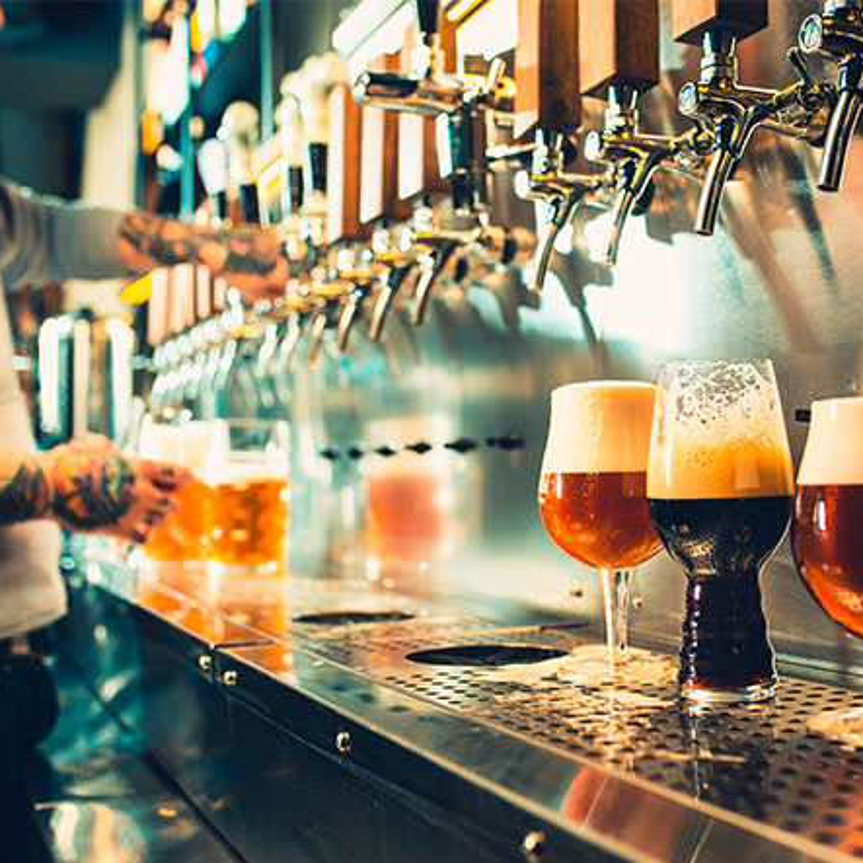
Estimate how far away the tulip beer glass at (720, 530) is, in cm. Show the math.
Edges: (720, 362), (720, 700)
Real span ≈ 25.6 cm
Span in the image = 700 - 362 = 338 px
Focal length ≈ 1140 px
Distance = focal length * real span / span in the image = 1140 * 25.6 / 338 = 86.3 cm
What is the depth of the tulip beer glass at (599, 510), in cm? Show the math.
Edges: (601, 381), (610, 676)
Real span ≈ 25.4 cm
Span in the image = sqrt((610 - 601)^2 + (676 - 381)^2) = 295 px
Distance = focal length * real span / span in the image = 1140 * 25.4 / 295 = 98.2 cm
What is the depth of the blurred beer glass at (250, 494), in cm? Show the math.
Edges: (245, 418), (245, 568)
Real span ≈ 27.9 cm
Span in the image = 568 - 418 = 150 px
Distance = focal length * real span / span in the image = 1140 * 27.9 / 150 = 212.0 cm
